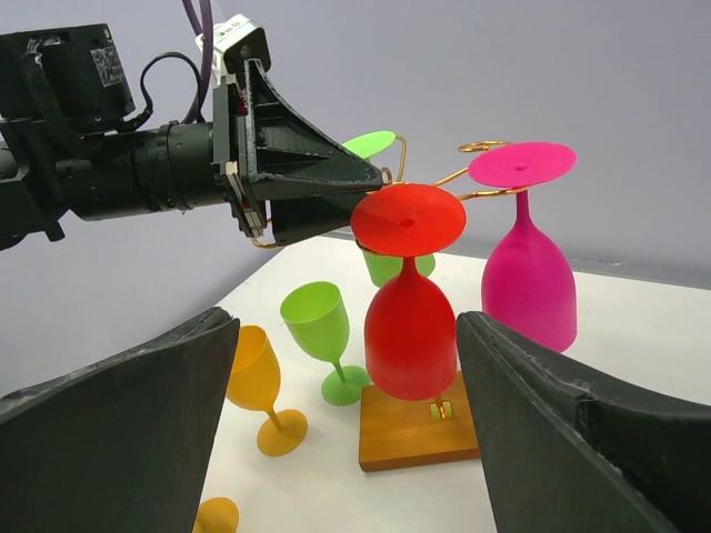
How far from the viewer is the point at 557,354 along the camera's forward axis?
10.1cm

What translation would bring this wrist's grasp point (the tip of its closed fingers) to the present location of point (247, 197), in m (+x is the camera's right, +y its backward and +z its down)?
(-0.060, -0.109, -0.058)

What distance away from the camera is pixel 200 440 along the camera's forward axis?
11.6cm

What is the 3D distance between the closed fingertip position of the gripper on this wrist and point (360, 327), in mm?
612

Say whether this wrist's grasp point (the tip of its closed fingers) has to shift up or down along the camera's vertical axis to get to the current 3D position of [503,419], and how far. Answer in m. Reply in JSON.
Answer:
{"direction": "down", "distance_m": 0.020}

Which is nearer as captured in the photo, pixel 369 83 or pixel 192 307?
pixel 369 83

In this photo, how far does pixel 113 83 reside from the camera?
0.251 m

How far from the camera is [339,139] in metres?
0.917

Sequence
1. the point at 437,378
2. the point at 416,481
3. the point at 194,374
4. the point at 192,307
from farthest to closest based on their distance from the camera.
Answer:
the point at 192,307 > the point at 416,481 > the point at 437,378 > the point at 194,374

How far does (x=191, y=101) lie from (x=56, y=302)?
1.491 ft

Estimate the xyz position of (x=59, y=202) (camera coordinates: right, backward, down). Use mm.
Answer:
(-186, -275, -39)

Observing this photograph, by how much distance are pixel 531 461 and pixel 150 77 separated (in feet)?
2.998

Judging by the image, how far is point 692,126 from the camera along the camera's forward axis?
54.3 cm

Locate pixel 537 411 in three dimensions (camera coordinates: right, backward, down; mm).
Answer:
(37, -87, 30)

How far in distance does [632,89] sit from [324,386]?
1.920ft

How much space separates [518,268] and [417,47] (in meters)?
0.498

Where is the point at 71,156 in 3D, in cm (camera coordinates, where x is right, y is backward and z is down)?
(-17.1, -26.2, -6.5)

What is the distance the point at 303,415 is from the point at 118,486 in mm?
576

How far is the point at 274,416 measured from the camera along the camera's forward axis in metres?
0.591

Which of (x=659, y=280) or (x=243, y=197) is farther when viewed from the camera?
(x=659, y=280)

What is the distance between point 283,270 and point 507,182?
75.2 cm

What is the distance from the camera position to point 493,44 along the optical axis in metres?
0.626

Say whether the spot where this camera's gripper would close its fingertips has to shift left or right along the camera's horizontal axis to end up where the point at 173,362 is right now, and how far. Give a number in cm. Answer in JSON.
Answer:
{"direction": "left", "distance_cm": 3.8}

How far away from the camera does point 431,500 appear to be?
0.475m

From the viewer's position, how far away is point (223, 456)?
604 millimetres

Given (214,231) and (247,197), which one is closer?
(247,197)

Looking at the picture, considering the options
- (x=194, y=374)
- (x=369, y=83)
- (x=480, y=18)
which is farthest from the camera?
(x=369, y=83)
